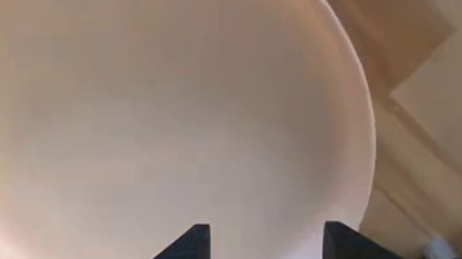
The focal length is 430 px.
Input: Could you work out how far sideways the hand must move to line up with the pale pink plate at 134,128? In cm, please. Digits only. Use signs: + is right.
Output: -5.1
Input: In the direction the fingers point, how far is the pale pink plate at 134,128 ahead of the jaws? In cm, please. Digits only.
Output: 8.4
